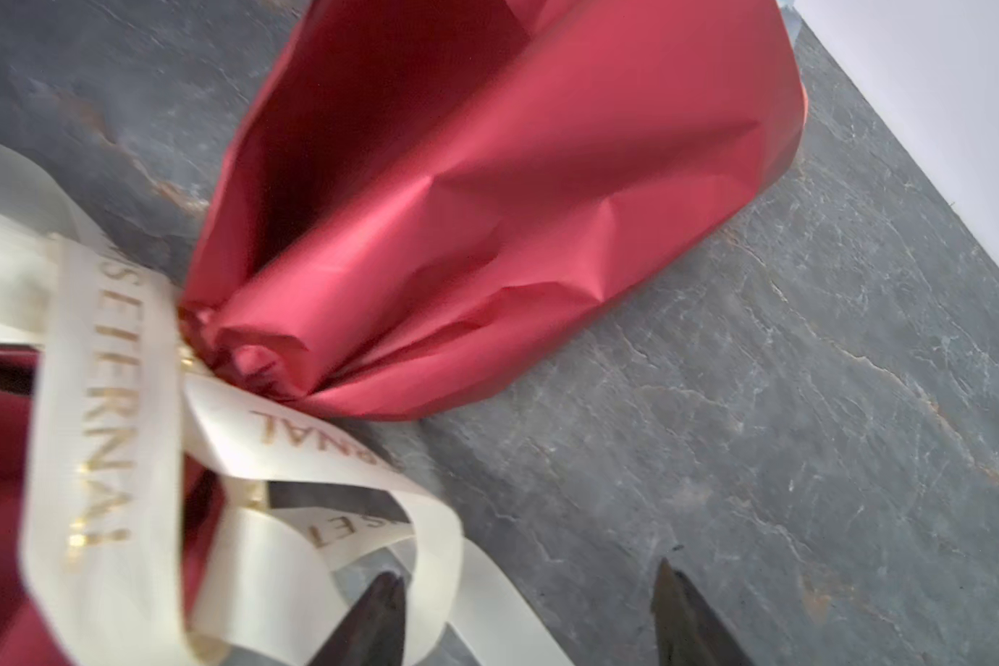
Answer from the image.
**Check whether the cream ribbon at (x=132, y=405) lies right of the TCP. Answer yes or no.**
no

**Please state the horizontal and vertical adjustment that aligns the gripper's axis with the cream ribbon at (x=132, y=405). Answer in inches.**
Aligning the claw with the cream ribbon at (x=132, y=405) in the gripper's own frame takes 3.5 in to the left and 0.8 in up.

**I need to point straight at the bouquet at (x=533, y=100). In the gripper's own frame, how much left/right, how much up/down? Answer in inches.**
The sideways and vertical offset from the gripper's axis to the bouquet at (x=533, y=100) is 0.1 in to the right and 3.0 in up.

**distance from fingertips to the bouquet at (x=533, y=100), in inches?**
The fingertips are 4.8 in from the bouquet at (x=533, y=100).

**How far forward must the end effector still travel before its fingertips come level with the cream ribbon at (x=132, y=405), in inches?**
Roughly 1.2 in ahead of the tips.

